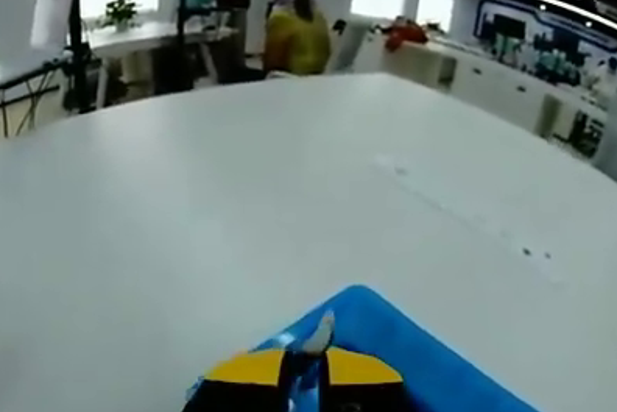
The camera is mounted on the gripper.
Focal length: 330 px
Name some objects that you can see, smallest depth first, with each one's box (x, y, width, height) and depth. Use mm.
1. white cabinet: [491, 69, 56, 64], 1896 mm
2. white cabinet: [450, 58, 45, 56], 2153 mm
3. red cloth: [385, 23, 43, 29], 2608 mm
4. white cabinet: [354, 31, 31, 42], 2780 mm
5. white cabinet: [383, 42, 63, 45], 2807 mm

